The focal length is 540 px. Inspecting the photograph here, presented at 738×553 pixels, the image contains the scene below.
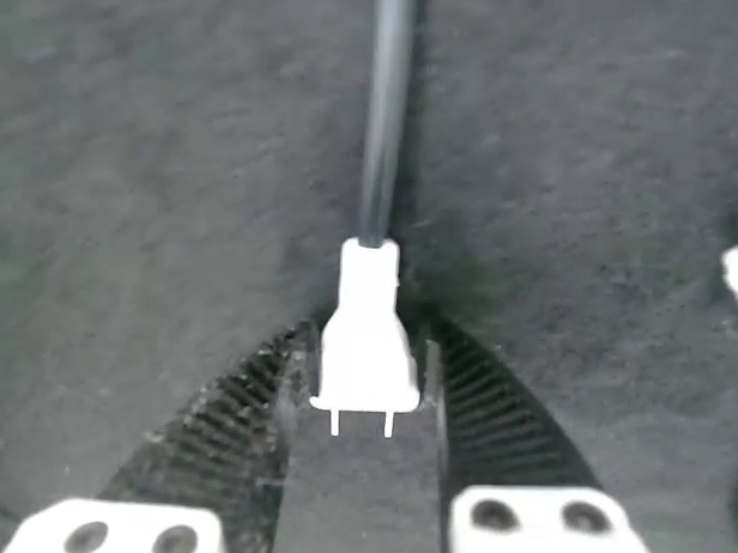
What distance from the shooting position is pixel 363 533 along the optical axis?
0.591 feet

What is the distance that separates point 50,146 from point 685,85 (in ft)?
0.364

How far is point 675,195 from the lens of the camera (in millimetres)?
98

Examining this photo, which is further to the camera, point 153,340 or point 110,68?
point 153,340

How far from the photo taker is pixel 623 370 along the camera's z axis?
0.126 m

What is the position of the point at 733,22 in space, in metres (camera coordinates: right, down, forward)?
(0.054, -0.038, 0.080)

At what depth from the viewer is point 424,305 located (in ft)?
0.389

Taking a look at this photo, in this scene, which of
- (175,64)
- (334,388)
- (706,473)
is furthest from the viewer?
(706,473)

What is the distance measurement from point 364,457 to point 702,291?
0.310 feet

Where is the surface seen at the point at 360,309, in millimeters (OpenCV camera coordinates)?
(-2, 7, 109)

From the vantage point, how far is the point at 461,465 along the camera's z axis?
0.089 meters

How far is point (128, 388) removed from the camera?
0.146m

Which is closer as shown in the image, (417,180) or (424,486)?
(417,180)

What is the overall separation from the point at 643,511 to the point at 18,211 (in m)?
0.180

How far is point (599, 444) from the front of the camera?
14.4 centimetres

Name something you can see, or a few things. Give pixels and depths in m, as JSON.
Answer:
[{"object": "white two-prong plug", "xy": [367, 352], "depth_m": 0.113}]

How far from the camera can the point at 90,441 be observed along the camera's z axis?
16.2cm

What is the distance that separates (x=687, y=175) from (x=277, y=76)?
2.86 inches
